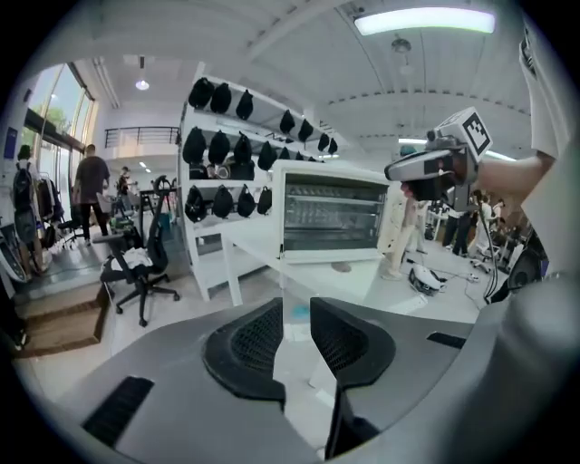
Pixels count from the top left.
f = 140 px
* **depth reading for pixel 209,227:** 99.1 cm
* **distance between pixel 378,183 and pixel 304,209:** 23.0 cm
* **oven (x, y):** 330,212
